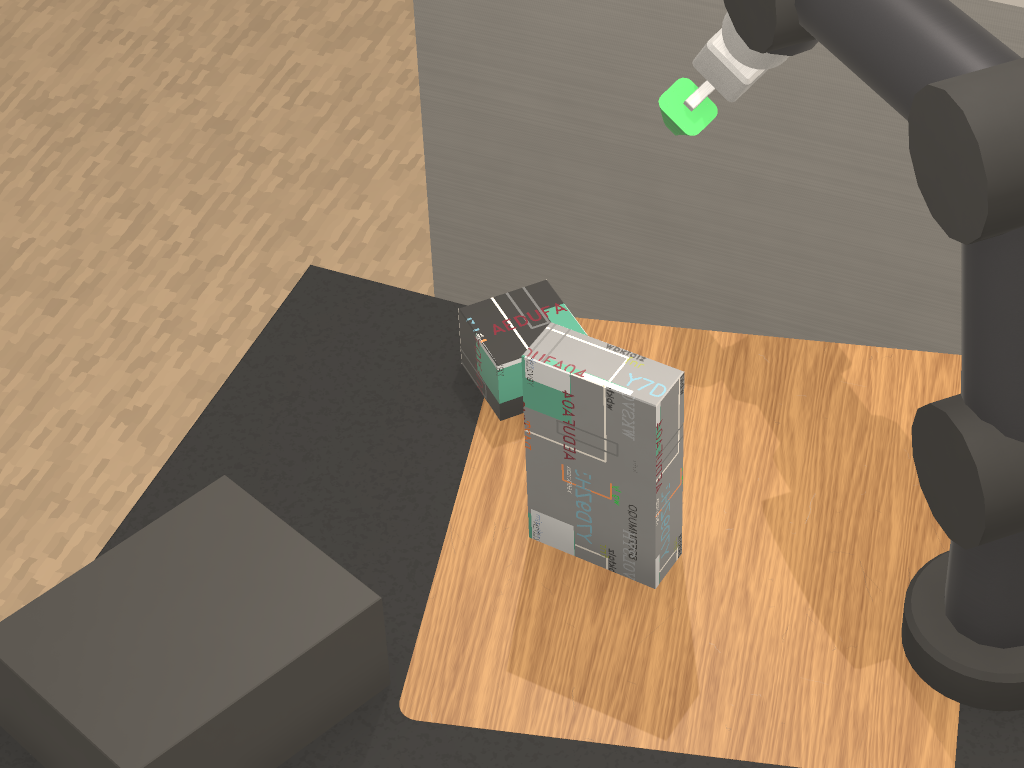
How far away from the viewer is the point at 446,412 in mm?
1860

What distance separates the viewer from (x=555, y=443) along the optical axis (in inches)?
66.54

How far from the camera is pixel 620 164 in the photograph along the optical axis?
6.869 feet

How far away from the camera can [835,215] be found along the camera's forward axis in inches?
80.25

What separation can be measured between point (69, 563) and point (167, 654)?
4.671 feet

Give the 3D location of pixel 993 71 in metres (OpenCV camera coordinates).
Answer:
(0.262, -0.170, 1.432)

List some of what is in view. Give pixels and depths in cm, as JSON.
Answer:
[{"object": "box", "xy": [604, 453], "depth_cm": 167.0}]

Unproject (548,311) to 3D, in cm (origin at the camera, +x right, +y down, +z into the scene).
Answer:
(2.6, -5.1, 185.2)

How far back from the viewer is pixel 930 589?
5.495 feet

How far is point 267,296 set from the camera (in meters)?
3.311

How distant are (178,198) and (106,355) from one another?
30.9 centimetres

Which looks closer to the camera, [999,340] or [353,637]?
[999,340]

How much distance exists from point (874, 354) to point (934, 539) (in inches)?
7.26

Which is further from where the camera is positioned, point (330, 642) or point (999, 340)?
point (330, 642)

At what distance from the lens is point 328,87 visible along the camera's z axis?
3626 mm

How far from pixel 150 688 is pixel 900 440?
56.4cm

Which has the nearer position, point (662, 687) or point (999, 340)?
point (999, 340)

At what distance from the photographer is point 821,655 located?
1.684 m
